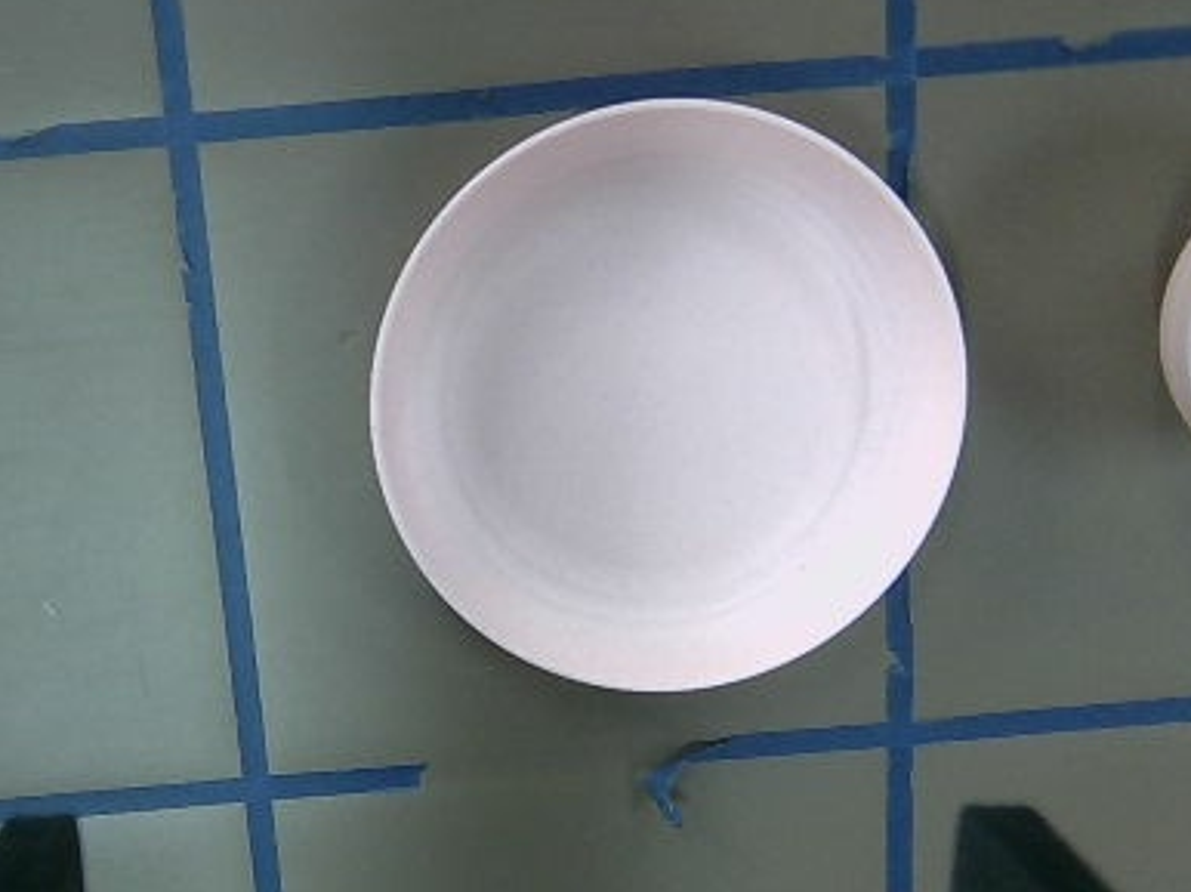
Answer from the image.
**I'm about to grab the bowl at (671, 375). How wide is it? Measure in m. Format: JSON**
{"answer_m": 0.197}

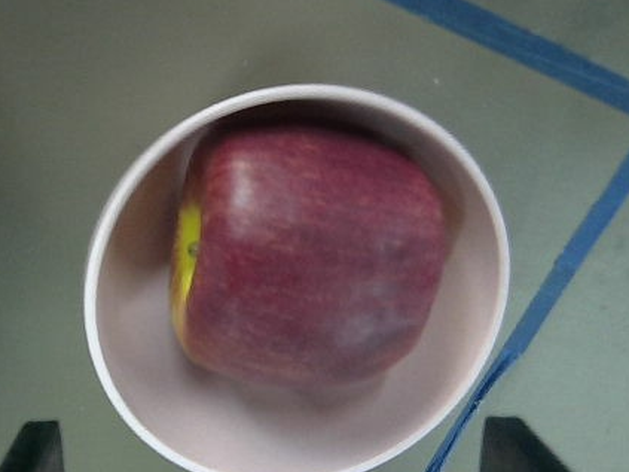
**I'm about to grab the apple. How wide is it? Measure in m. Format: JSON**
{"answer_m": 0.076}

